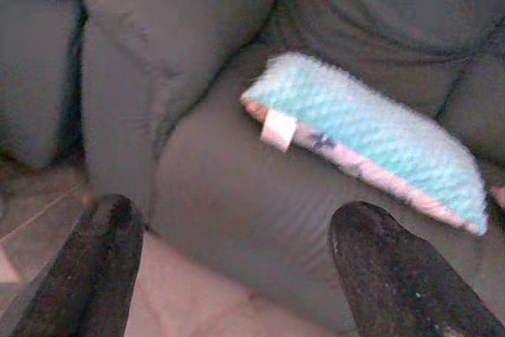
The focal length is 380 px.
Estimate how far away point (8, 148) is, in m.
0.831
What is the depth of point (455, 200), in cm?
55.3
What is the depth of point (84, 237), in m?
0.075
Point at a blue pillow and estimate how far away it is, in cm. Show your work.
Location: (366, 141)
Opposite edges: (253, 84), (484, 186)
Span in pixels = sqrt((484 - 253)^2 + (186 - 84)^2) = 253 px
Real span: about 39.0 cm
Distance = focal length * real span / span in pixels = 380 * 39.0 / 253 = 58.6 cm
